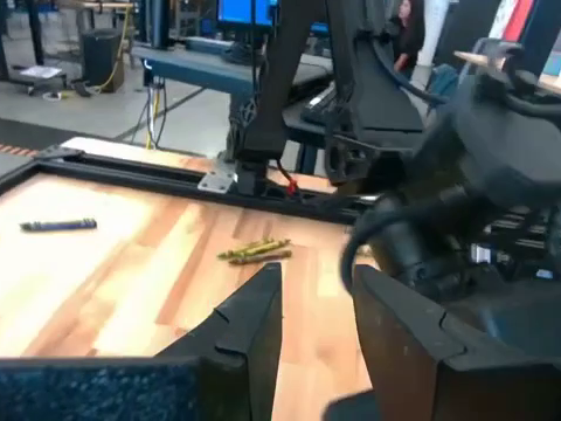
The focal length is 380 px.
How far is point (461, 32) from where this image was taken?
3.69 metres

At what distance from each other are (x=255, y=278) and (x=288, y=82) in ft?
1.50

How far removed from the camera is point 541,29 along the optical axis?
1.566ft

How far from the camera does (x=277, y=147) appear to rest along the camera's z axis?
0.60 m

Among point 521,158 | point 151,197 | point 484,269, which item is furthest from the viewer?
point 151,197

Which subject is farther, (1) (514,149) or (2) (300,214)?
(2) (300,214)

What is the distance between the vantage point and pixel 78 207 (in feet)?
1.88

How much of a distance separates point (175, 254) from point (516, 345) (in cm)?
42.8

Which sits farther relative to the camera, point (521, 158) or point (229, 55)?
point (229, 55)

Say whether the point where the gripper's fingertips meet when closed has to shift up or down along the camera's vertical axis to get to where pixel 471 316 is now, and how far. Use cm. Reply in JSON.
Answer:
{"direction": "down", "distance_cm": 2.6}

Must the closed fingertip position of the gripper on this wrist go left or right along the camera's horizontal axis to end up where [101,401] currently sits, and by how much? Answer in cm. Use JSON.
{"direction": "left", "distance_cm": 2.8}

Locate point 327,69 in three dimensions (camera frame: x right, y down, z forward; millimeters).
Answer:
(146, -434, 1167)

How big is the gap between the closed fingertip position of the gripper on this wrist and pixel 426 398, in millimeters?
49

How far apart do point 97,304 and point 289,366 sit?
21.8 centimetres

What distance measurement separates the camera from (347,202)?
0.63m

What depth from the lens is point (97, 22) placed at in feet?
15.02

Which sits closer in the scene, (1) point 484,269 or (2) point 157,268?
(1) point 484,269

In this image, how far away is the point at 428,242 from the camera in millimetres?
218

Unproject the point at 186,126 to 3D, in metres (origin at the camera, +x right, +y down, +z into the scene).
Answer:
(-0.833, -0.740, 3.370)

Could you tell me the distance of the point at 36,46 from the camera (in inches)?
163.99

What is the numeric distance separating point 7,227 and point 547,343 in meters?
0.60

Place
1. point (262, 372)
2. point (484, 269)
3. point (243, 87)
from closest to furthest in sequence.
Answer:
point (262, 372) < point (484, 269) < point (243, 87)

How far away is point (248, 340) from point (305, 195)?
60.9cm

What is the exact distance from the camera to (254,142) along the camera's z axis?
58.4 cm

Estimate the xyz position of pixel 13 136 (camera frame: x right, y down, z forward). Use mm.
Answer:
(-1977, -549, 2806)

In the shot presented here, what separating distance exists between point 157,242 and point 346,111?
13.89 inches

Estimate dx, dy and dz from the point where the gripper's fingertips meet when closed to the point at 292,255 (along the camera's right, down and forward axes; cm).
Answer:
(0.6, 4.4, 42.9)
